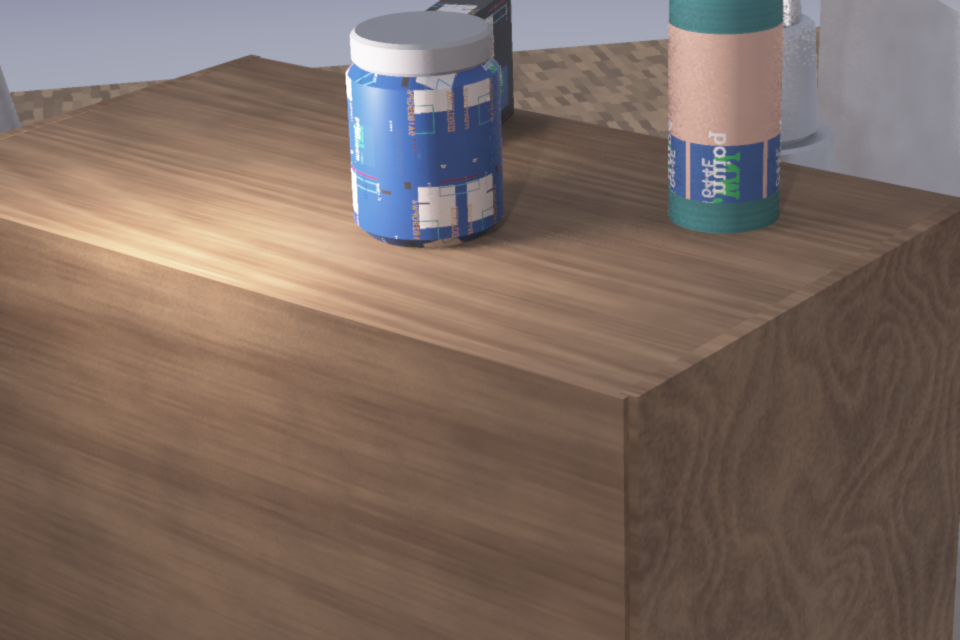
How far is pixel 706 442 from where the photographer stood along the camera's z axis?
0.885 m

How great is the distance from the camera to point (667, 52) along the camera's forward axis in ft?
19.810

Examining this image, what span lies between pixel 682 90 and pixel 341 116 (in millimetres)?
273

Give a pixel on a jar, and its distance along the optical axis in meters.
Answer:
[425,128], 0.973 meters

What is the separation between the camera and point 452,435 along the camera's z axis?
90.3cm

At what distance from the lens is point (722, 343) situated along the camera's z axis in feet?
2.896

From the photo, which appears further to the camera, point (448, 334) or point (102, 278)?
point (102, 278)

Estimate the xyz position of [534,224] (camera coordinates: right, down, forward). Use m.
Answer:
(0.026, -0.046, 1.026)

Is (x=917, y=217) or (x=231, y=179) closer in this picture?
(x=917, y=217)

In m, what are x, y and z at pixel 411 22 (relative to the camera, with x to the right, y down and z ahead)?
(-0.032, -0.139, 1.000)

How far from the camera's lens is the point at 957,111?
1.430 metres

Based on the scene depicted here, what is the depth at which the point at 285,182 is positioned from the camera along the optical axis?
109.7 cm

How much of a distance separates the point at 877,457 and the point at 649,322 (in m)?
0.169

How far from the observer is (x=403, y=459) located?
3.043ft

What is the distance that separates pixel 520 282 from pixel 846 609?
230mm

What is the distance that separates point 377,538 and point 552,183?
0.225 metres

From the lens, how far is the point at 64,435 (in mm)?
1084

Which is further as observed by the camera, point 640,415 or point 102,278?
point 102,278
